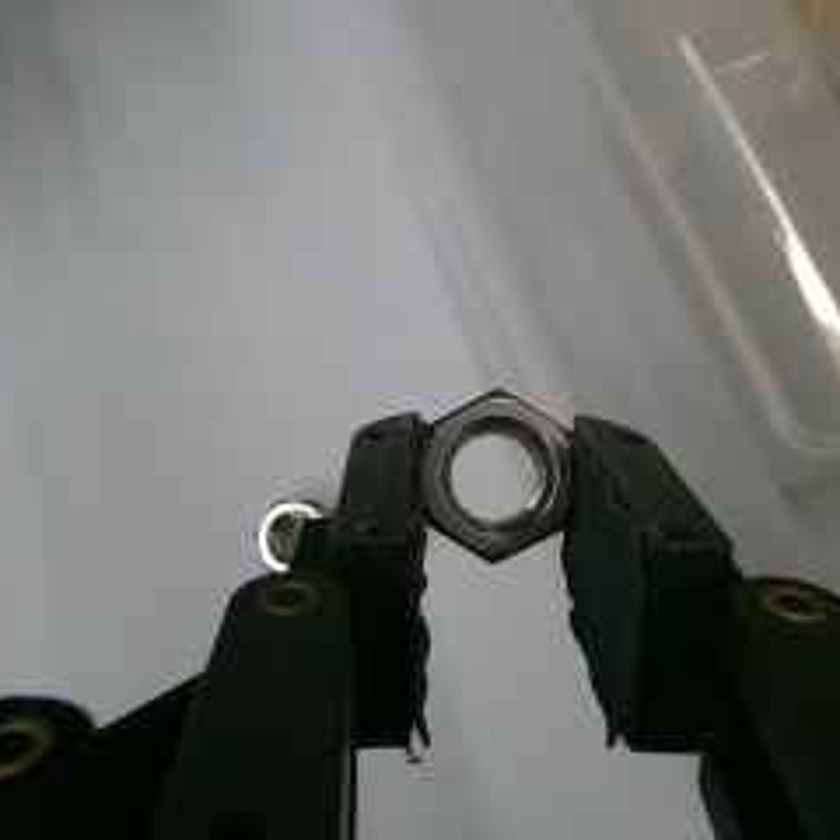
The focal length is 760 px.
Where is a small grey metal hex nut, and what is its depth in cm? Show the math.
Position in the image: (498, 414)
Opposite edges: (497, 393), (497, 558)
Size in pixels = 558 − 393 = 165 px
Physical size ≈ 2.0 cm
Depth = focal length × physical size ÷ size in pixels = 760 × 2.0 ÷ 165 = 9.2 cm
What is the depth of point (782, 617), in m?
0.07
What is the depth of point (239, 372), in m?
0.24
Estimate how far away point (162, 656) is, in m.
0.22
